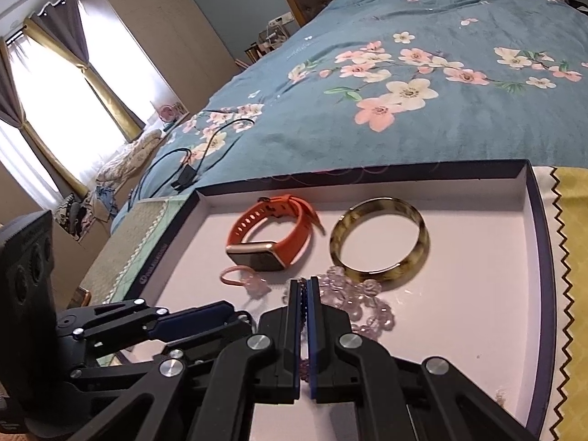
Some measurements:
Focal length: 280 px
**Suppose the tray at pixel (479, 306) gets bumped leftward in the photo. Does that move it toward the centre?**
yes

**The tray at pixel (479, 306) lands on which side, right or left, if the image is flipped top-to-bottom?**
right

